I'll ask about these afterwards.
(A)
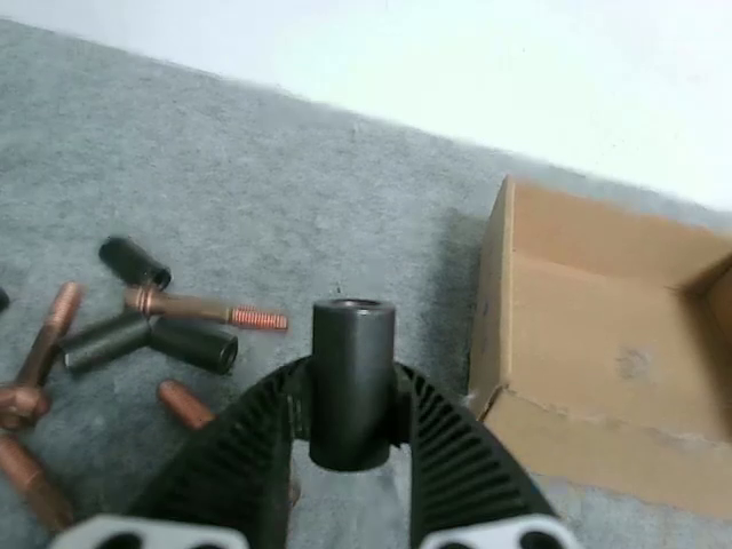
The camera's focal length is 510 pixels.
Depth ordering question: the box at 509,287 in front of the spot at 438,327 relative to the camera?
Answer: Yep.
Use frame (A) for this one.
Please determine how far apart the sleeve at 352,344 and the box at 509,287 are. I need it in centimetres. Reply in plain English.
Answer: The sleeve at 352,344 and the box at 509,287 sit about 12.7 cm from each other.
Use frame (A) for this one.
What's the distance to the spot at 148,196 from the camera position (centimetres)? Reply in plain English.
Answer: The spot at 148,196 appears at a camera distance of 31.4 cm.
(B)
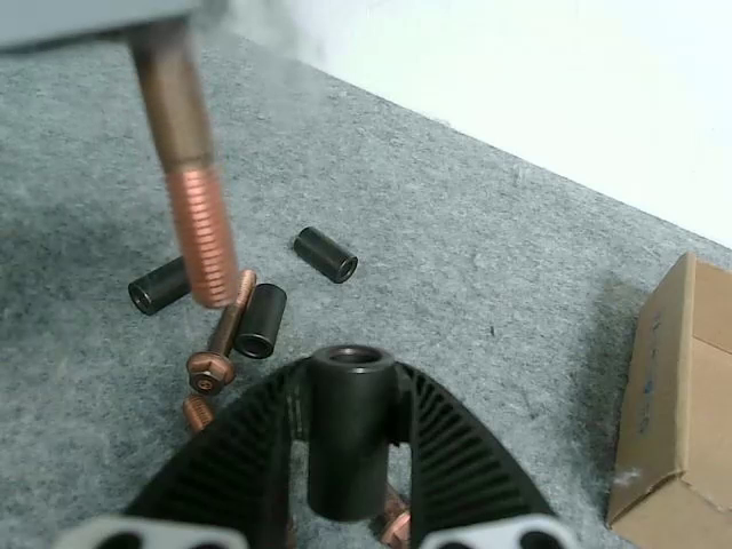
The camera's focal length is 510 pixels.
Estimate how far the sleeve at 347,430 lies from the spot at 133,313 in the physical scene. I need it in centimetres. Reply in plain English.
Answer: The distance separating the spot at 133,313 and the sleeve at 347,430 is roughly 16.9 cm.
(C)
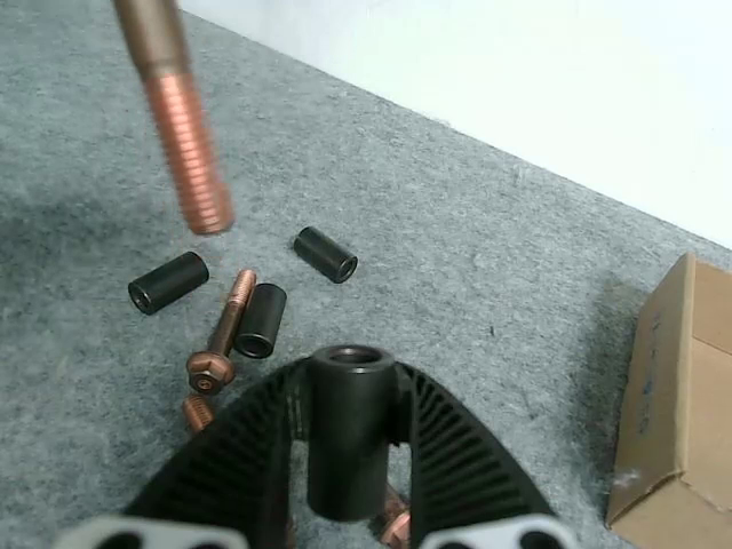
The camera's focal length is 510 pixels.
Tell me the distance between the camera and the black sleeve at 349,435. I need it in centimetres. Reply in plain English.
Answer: The distance from the camera to the black sleeve at 349,435 is 11.7 cm.
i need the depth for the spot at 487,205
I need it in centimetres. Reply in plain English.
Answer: The range from the camera to the spot at 487,205 is 38.0 cm.
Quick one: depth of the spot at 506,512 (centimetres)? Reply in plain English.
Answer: The spot at 506,512 is at a depth of 7.9 cm.
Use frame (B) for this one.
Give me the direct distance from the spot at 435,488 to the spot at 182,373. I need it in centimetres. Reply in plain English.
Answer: The Euclidean distance from the spot at 435,488 to the spot at 182,373 measures 17.0 cm.
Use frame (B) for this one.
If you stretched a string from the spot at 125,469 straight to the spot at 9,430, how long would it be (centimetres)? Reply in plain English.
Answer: The distance separating the spot at 125,469 and the spot at 9,430 is roughly 4.7 cm.
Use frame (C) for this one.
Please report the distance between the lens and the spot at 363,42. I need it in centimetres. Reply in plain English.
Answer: Looking through the camera, the spot at 363,42 is about 46.5 cm away.
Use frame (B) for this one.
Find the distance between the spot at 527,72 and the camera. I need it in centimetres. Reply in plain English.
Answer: From where the picture was taken, the spot at 527,72 is about 41.4 cm away.
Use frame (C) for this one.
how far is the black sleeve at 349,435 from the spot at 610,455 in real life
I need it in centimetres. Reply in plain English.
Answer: The black sleeve at 349,435 lies at a distance from the spot at 610,455 of about 17.3 cm.
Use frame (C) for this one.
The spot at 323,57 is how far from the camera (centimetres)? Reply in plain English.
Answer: The camera sees the spot at 323,57 at a depth of 49.2 cm.
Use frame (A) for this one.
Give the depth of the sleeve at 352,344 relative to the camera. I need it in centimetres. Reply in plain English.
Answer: Seen from the camera, the sleeve at 352,344 lies at a depth of 11.4 cm.
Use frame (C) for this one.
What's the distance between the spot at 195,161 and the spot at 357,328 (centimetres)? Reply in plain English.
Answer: The segment joining the spot at 195,161 and the spot at 357,328 has a length of 18.2 cm.
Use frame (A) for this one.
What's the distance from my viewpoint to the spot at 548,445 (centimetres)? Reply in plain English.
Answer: The spot at 548,445 sits 20.1 cm from the camera.
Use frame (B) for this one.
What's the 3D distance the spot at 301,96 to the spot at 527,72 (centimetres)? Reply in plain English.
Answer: Taking depth into account, the spot at 301,96 and the spot at 527,72 are 19.0 cm apart.
